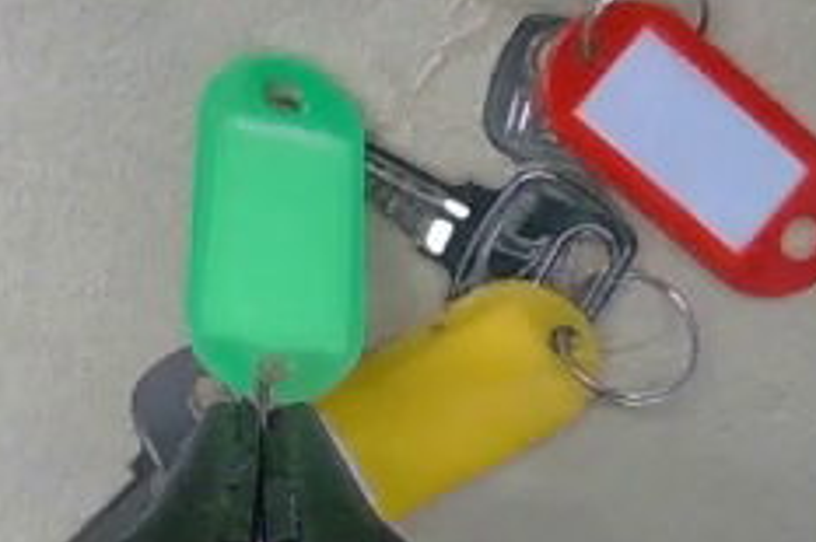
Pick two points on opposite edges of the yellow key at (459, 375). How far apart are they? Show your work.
Real span ≈ 2.1 cm
Edge pixels: (429, 324), (508, 456)
Span in pixels = √((508 - 429)² + (456 - 324)²) = 154 px
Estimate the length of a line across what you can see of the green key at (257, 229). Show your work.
Real span ≈ 2.1 cm
Edge pixels: (194, 229), (365, 229)
Span in pixels = 365 - 194 = 171 px
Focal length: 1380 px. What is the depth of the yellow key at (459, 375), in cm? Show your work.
Depth = focal length · real span / span in pixels = 1380 · 2.1 / 154 = 18.8 cm
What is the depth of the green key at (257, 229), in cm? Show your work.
Depth = focal length · real span / span in pixels = 1380 · 2.1 / 171 = 16.9 cm
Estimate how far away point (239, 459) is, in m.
0.124
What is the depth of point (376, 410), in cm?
18.4
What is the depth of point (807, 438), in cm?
18.9
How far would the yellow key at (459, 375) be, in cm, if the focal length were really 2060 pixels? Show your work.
Depth = focal length · real span / span in pixels = 2060 · 2.1 / 154 = 28.1 cm
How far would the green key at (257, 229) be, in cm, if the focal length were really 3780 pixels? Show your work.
Depth = focal length · real span / span in pixels = 3780 · 2.1 / 171 = 46.4 cm
